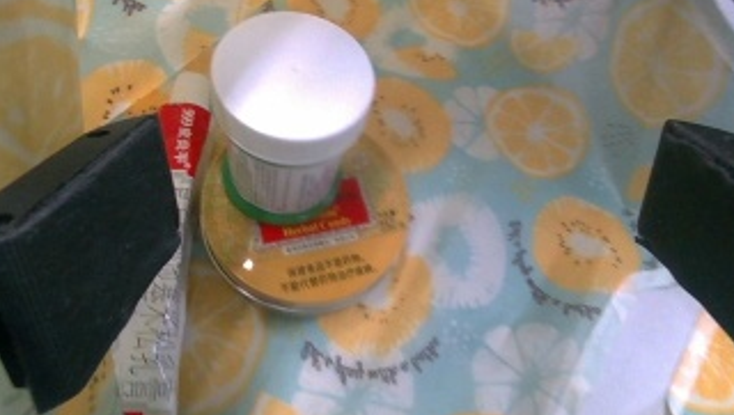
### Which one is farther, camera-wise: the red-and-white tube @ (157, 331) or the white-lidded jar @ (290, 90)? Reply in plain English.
The more distant is the red-and-white tube.

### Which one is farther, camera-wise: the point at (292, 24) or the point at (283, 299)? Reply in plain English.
The more distant is the point at (283, 299).

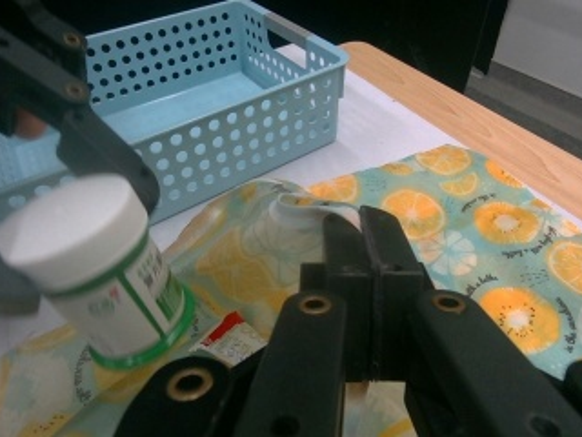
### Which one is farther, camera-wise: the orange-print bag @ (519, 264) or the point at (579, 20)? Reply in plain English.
The more distant is the point at (579, 20).

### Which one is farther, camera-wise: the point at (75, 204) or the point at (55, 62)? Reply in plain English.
The more distant is the point at (55, 62).

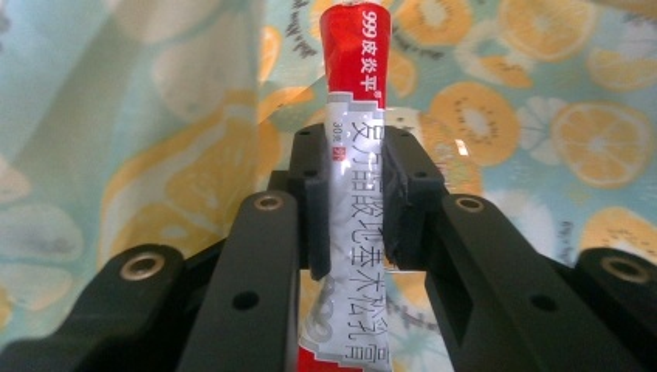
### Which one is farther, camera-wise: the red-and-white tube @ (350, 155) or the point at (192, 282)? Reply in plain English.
The more distant is the red-and-white tube @ (350, 155).

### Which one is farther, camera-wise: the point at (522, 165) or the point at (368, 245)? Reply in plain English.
The more distant is the point at (522, 165).

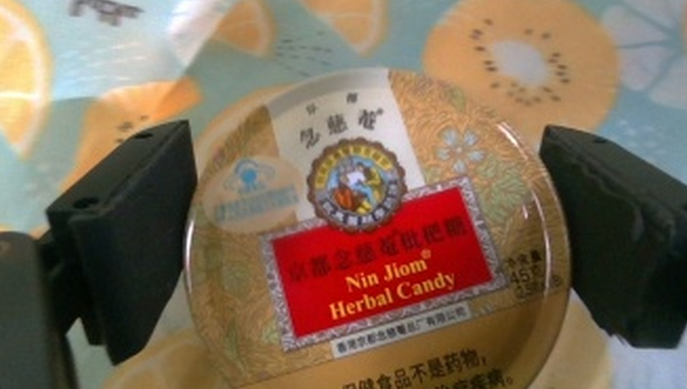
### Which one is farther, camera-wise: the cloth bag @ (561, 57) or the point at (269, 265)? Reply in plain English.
The more distant is the cloth bag @ (561, 57).

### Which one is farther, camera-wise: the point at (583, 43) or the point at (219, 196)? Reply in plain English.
The more distant is the point at (583, 43).

